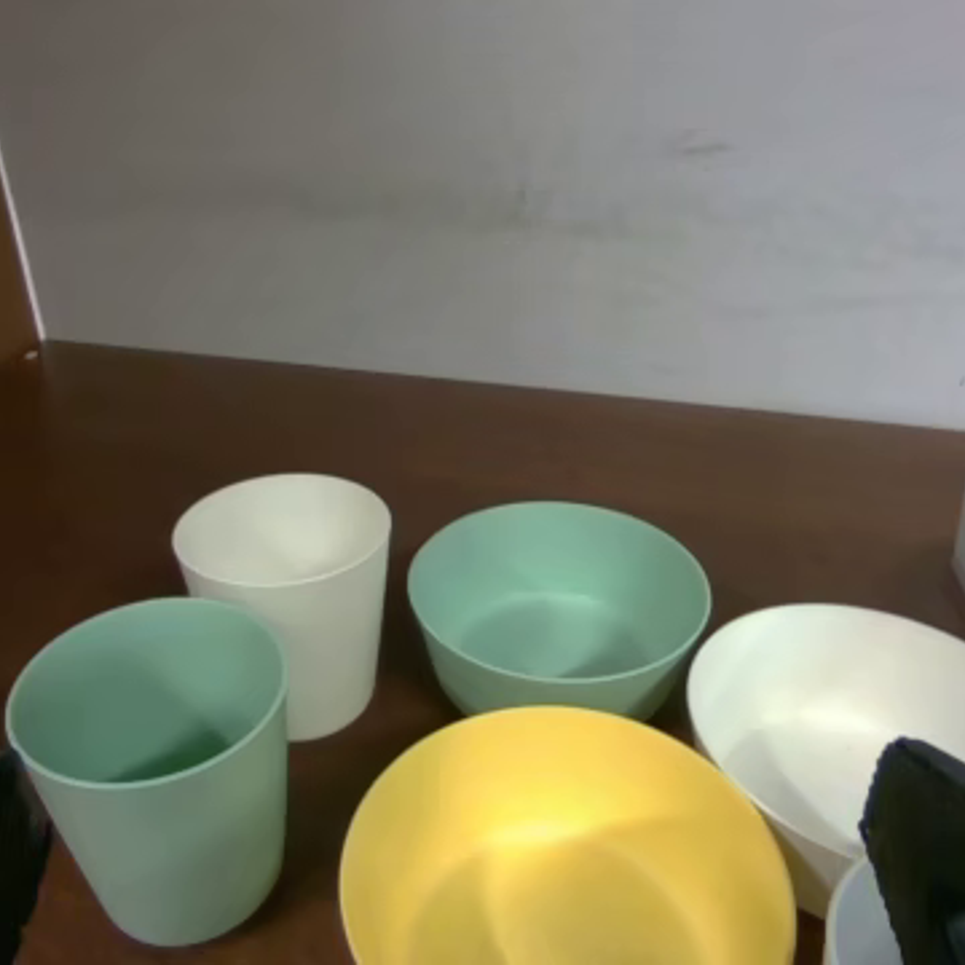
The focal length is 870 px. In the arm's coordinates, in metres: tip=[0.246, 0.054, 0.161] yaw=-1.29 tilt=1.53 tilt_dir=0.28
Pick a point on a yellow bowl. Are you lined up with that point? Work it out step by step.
Yellow bowl: pixel (558, 845)
Spot straight below the gripper: below the image
Error right in the image ≈ 0.031 m
Error up in the image ≈ 0.127 m
Image right, in the arm's axes = (cos(yaw), sin(yaw)) = (cos(-1.29), sin(-1.29)) = (0.277, -0.961)
Image up, in the arm's axes = (-sin(yaw), cos(yaw)) = (0.961, 0.277)
Move = error right · image right + error up · image up = 0.031 · (0.277, -0.961) + 0.127 · (0.961, 0.277) = (0.131, 0.005) m
Target = tip + move = (0.246, 0.054) + (0.131, 0.005) = (0.377, 0.059) m
Distance to move = √(0.131² + 0.005²) = 0.131 m
Lined up (within 0.02 m)? 0.131 ≥ 0.02, so no
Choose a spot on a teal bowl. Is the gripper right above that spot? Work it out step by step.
Teal bowl: pixel (558, 593)
Spot straight below the gripper: below the image
Error right in the image ≈ 0.044 m
Error up in the image ≈ 0.267 m
Image right, in the arm's axes = (cos(yaw), sin(yaw)) = (cos(-1.29), sin(-1.29)) = (0.277, -0.961)
Image up, in the arm's axes = (-sin(yaw), cos(yaw)) = (0.961, 0.277)
Move = error right · image right + error up · image up = 0.044 · (0.277, -0.961) + 0.267 · (0.961, 0.277) = (0.269, 0.032) m
Target = tip + move = (0.246, 0.054) + (0.269, 0.032) = (0.515, 0.086) m
Distance to move = √(0.269² + 0.032²) = 0.271 m
Lined up (within 0.02 m)? 0.271 ≥ 0.02, so no
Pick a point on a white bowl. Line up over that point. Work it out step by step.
White bowl: pixel (821, 679)
Spot straight below the gripper: below the image
Error right in the image ≈ 0.141 m
Error up in the image ≈ 0.197 m
Image right, in the arm's axes = (cos(yaw), sin(yaw)) = (cos(-1.29), sin(-1.29)) = (0.277, -0.961)
Image up, in the arm's axes = (-sin(yaw), cos(yaw)) = (0.961, 0.277)
Move = error right · image right + error up · image up = 0.141 · (0.277, -0.961) + 0.197 · (0.961, 0.277) = (0.228, -0.081) m
Target = tip + move = (0.246, 0.054) + (0.228, -0.081) = (0.474, -0.027) m
Distance to move = √(0.228² + (-0.081)²) = 0.242 m
Lined up before moving (within 0.02 m)? 0.242 ≥ 0.02, so no
